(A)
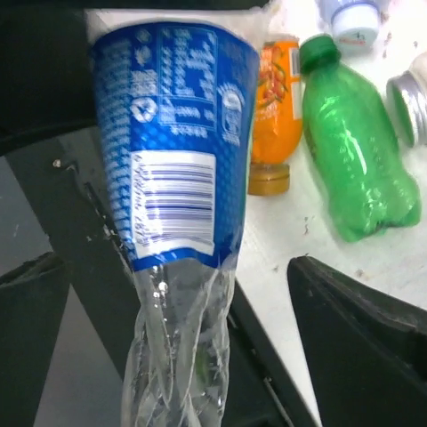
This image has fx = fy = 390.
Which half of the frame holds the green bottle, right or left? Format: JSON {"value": "right"}
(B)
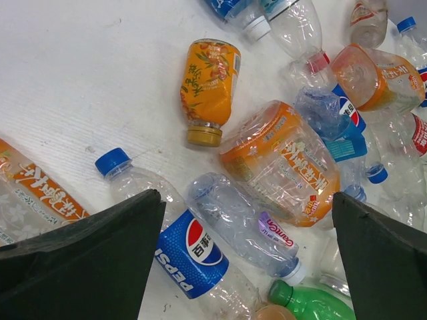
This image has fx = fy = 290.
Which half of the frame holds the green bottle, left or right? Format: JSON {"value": "right"}
